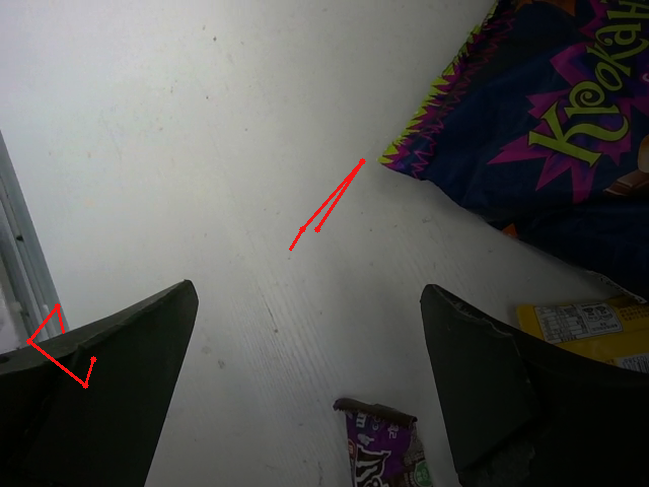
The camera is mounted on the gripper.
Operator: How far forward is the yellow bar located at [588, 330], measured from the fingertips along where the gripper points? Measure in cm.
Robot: 3.1 cm.
